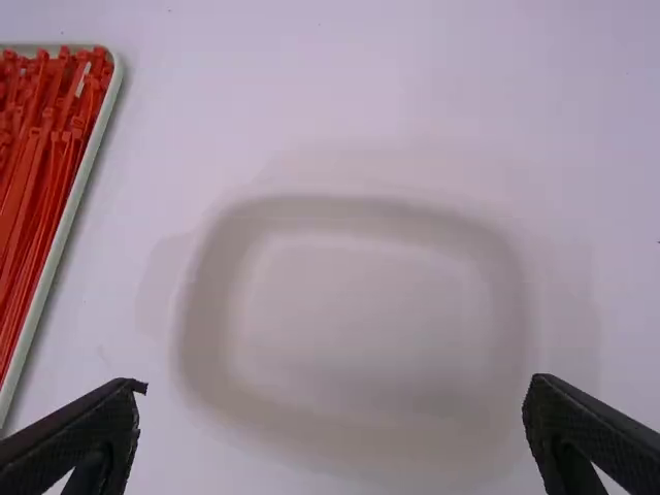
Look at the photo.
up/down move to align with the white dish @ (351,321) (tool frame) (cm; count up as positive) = -7.1
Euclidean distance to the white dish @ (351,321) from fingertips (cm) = 15.0
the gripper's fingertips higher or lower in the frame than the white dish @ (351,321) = lower
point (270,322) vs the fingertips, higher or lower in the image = higher
